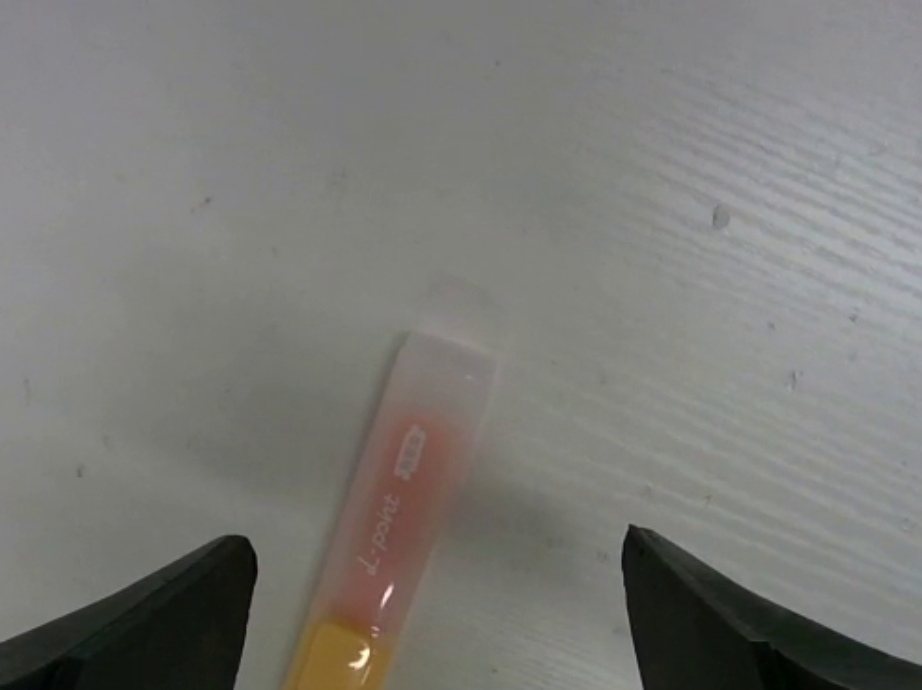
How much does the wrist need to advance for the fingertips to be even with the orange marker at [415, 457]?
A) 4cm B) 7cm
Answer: A) 4cm
